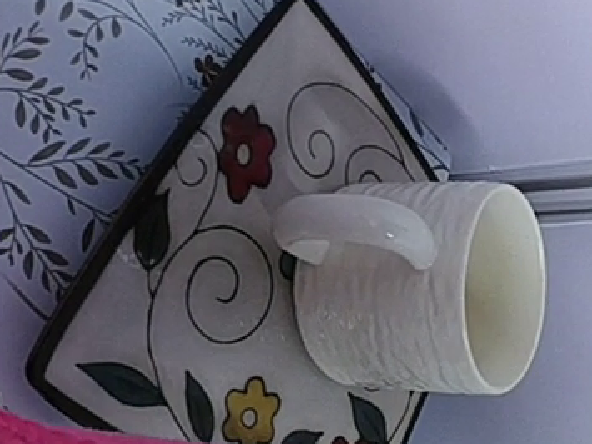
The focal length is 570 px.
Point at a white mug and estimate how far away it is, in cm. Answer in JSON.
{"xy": [419, 274], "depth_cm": 20.9}
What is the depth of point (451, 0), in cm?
26.2
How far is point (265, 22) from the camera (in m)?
0.243
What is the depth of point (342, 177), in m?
0.285
